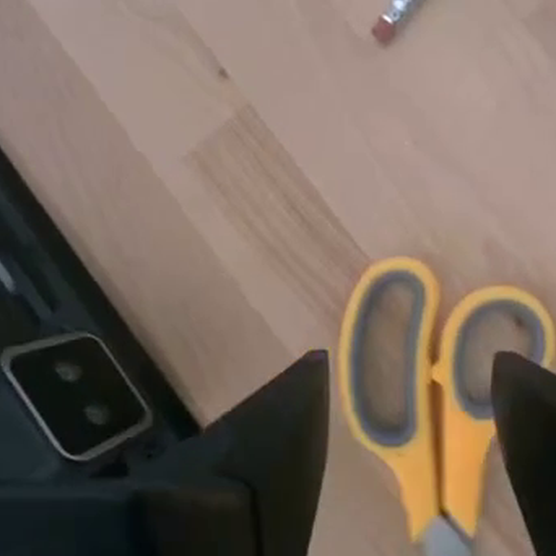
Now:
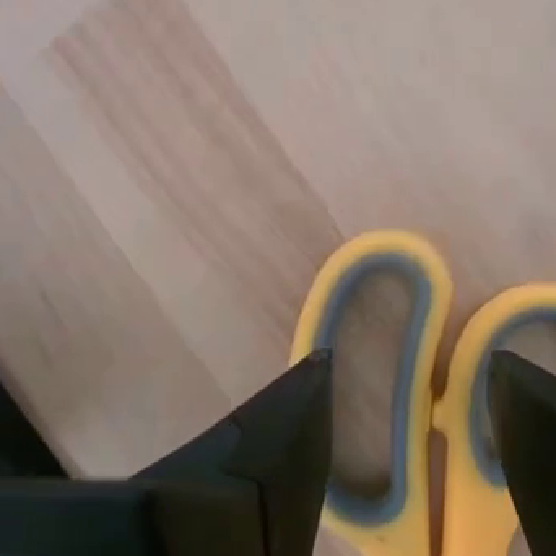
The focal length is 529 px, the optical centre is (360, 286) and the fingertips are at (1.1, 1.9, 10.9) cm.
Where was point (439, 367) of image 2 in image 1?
[433, 343]
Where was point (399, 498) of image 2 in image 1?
[411, 428]
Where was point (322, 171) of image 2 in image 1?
[357, 223]
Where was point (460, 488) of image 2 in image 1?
[452, 420]
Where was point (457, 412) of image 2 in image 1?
[447, 370]
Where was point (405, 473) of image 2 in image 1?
[415, 413]
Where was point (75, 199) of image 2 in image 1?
[204, 246]
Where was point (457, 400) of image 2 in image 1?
[446, 363]
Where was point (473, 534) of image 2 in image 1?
[462, 448]
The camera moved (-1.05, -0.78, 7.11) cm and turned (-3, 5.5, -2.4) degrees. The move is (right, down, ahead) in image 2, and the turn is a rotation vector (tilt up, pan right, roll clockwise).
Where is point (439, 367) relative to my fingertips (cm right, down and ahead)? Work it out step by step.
Same point in image 1: (433, 343)
Lens distortion: small
Without the rotation = (433, 343) rotated by (3, -5.5, 2.4) degrees = (380, 317)
Disparity in x = 380 − 439 = -59 px
Pixels from centre = 380 − 360 = 20 px
Depth = (focal length × move right − pixels from centre × move ahead) ÷ disparity = (529 × (-1.05) − 20 × 7.11) ÷ (-59) = (-555.45 − 142.2) ÷ (-59) = -697.65 ÷ (-59) = 11.8 cm
Right of the camera = (x − centre x) × depth ÷ focal length = (439 − 360) × 11.8 ÷ 529 = 1.8 cm
Down from the camera = (y − centre y) × depth ÷ focal length = (367 − 286) × 11.8 ÷ 529 = 1.8 cm
From the fingertips = (right, down, depth) − fingertips = (1.8, 1.8, 11.8) − (1.1, 1.9, 10.9) = (0.7, -0.1, 0.9) cm
Would closing now pinch that exact spot? maybe
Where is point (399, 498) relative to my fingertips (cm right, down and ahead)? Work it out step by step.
Same point in image 1: (411, 428)
Lens distortion: small
Without the rotation = (411, 428) rotated by (3, -5.5, 2.4) degrees = (354, 399)
Disparity in y = 399 − 498 = -99 px
Pixels from centre = 399 − 286 = 113 px
Depth = (focal length × move down − pixels from centre × move ahead) ÷ disparity = (529 × (-0.78) − 113 × 7.11) ÷ (-99) = (-412.62 − 803.43) ÷ (-99) = -1216.05 ÷ (-99) = 12.3 cm
Right of the camera = (x − centre x) × depth ÷ focal length = (399 − 360) × 12.3 ÷ 529 = 0.9 cm
Down from the camera = (y − centre y) × depth ÷ focal length = (498 − 286) × 12.3 ÷ 529 = 4.9 cm
From the fingertips = (right, down, depth) − fingertips = (0.9, 4.9, 12.3) − (1.1, 1.9, 10.9) = (-0.2, 3.0, 1.4) cm
Would closing now pinch that exact spot? no
